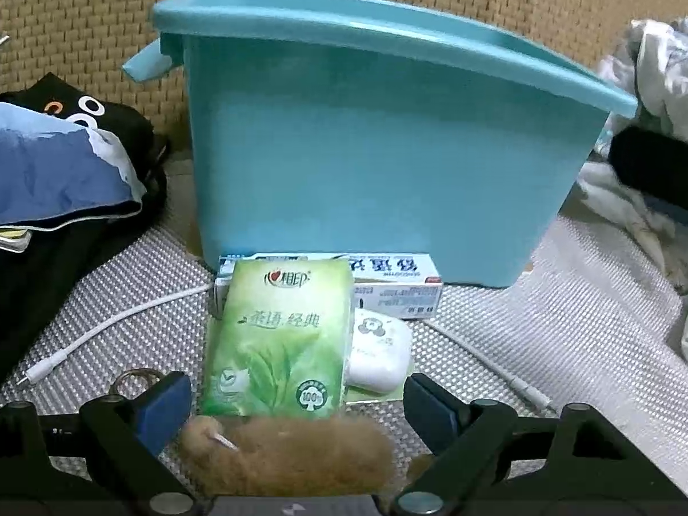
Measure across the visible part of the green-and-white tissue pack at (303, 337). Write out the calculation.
Real size: about 5.3 cm
Opposite edges: (219, 335), (350, 339)
Size in the image = sqrt((350 - 219)^2 + (339 - 335)^2) = 131 px
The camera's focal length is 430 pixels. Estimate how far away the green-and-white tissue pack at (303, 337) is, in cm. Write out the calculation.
Distance = focal length * real size / size in the image = 430 * 5.3 / 131 = 17.4 cm
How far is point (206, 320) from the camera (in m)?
0.227
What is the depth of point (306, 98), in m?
0.175
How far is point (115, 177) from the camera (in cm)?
25.4
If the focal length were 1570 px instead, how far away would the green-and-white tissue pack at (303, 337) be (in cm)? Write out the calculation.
Distance = focal length * real size / size in the image = 1570 * 5.3 / 131 = 63.5 cm
